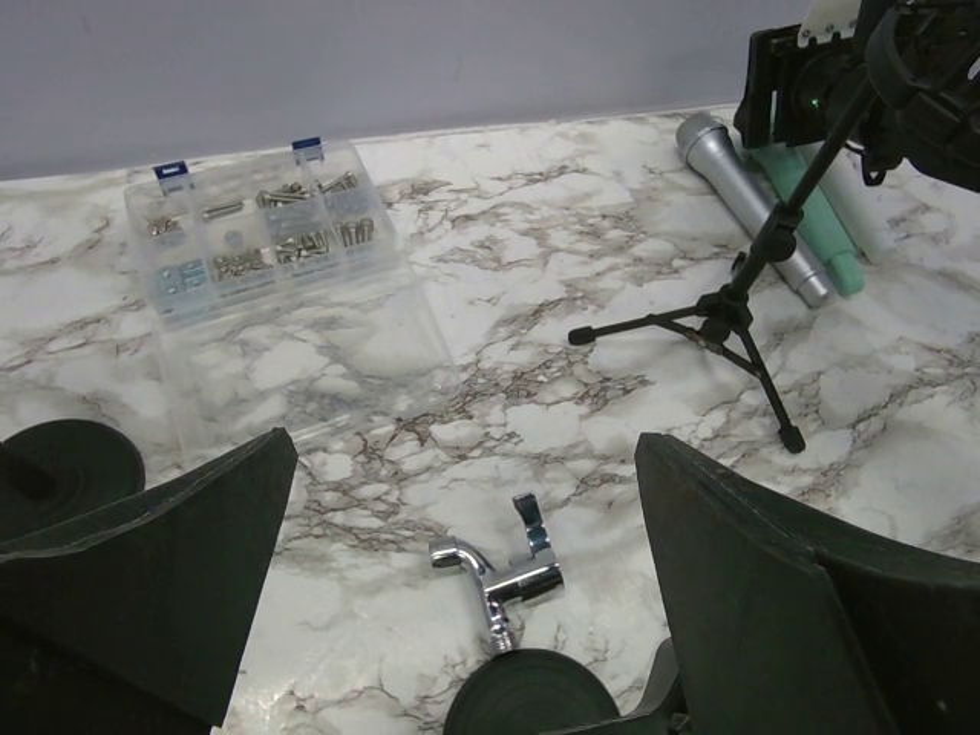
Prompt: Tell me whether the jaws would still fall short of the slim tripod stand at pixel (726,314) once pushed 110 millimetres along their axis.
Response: Yep.

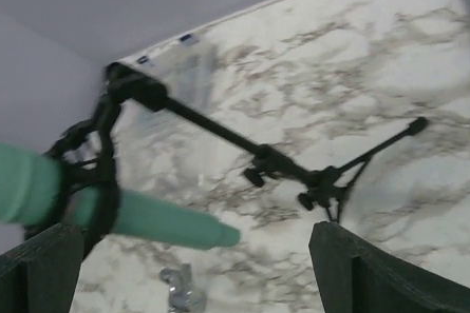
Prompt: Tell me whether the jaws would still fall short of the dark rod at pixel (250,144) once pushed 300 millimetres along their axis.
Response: Nope.

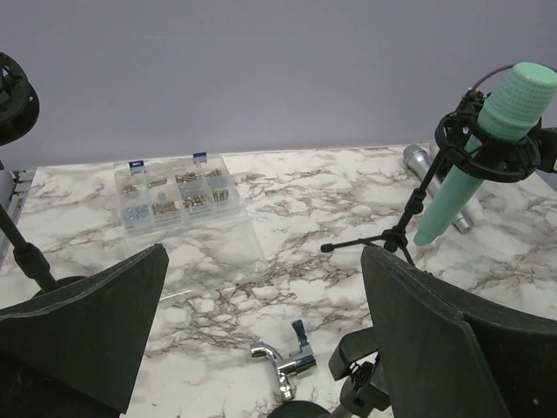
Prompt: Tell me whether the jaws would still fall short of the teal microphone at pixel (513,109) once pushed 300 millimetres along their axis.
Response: Nope.

